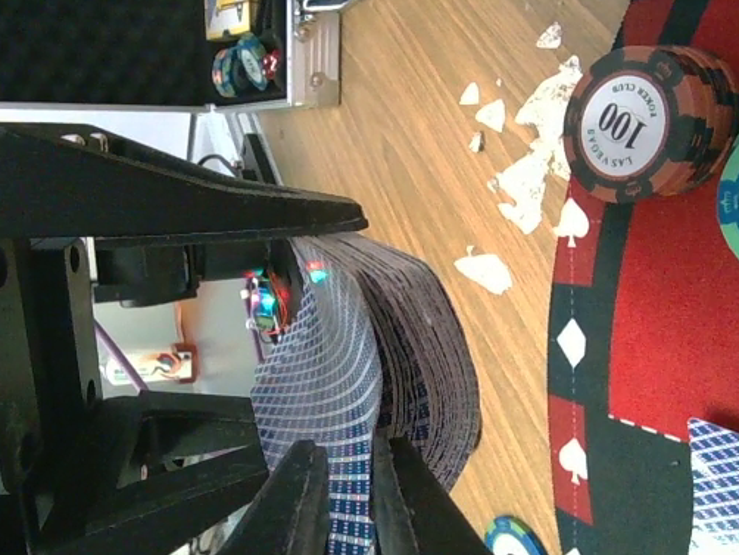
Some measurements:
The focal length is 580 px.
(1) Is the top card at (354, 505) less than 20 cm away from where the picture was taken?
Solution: yes
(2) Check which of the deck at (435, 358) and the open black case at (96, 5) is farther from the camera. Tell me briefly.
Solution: It's the open black case.
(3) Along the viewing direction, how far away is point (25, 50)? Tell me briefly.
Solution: About 42.1 cm.
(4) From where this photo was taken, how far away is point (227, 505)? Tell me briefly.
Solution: About 13.0 cm.
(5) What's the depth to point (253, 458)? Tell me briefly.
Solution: About 13.7 cm.
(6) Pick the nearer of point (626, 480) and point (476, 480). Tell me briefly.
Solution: I'd say point (626, 480).
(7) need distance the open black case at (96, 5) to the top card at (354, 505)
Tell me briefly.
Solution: They're about 47.7 cm apart.
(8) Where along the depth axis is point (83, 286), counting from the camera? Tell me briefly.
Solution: It's 15.8 cm away.
